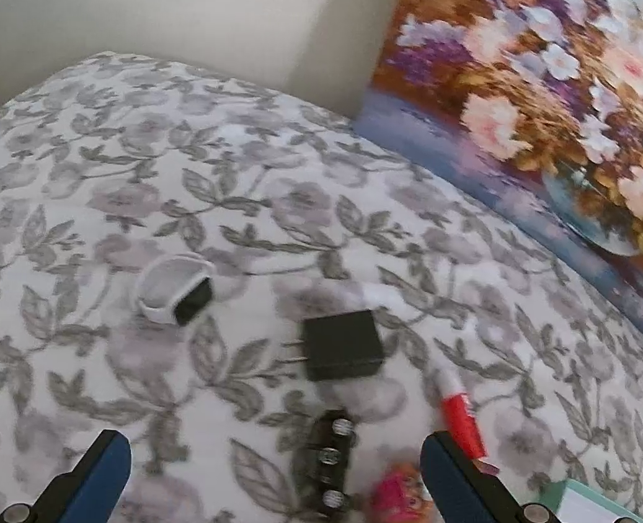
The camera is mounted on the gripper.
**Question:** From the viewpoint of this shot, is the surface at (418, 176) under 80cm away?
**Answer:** yes

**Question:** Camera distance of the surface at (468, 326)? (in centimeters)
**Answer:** It's about 31.8cm away.

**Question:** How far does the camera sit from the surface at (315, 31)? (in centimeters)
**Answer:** Its depth is about 47.3cm.

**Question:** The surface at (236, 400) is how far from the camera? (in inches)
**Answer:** The surface at (236, 400) sits about 9.3in away.

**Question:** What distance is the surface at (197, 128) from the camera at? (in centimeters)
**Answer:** Depth: 41.6cm.

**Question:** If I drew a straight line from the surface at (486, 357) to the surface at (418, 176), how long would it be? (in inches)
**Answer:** The distance is about 9.0in.

